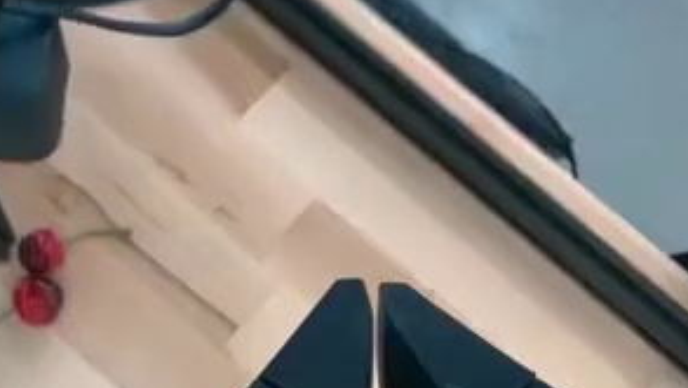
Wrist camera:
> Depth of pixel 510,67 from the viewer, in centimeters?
Around 134.1 centimeters.
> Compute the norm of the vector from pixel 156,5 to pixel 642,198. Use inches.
Around 44.3 inches.
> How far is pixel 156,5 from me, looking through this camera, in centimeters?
Around 39.3 centimeters.
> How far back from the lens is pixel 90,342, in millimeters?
Around 355 millimeters.
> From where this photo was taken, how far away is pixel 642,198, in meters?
Around 1.330 meters.
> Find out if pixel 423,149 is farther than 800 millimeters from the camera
Nope.
